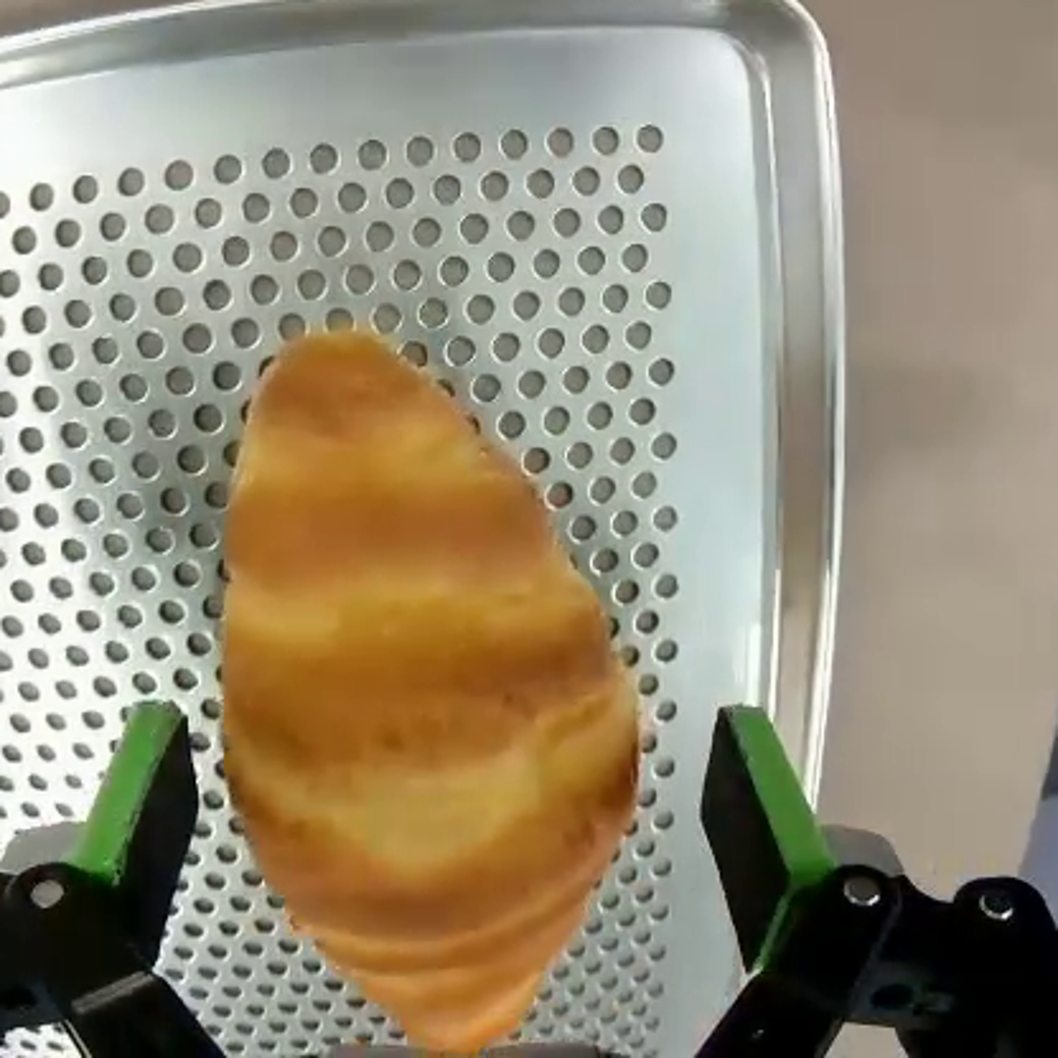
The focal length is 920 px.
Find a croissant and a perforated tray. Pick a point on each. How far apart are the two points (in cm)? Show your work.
Croissant: pixel (423, 766), depth ≈ 12.2 cm
Perforated tray: pixel (792, 347), depth ≈ 16.4 cm
Gap in the image plane ≈ 9.3 cm
Depth gap = 16.4 - 12.2 = 4.2 cm
Total distance = √(gap in the image plane² + depth gap²) = √(9.3² + 4.2²) = 10.2 cm
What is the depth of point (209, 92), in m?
0.143
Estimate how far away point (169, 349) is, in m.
0.154
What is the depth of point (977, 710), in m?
0.195
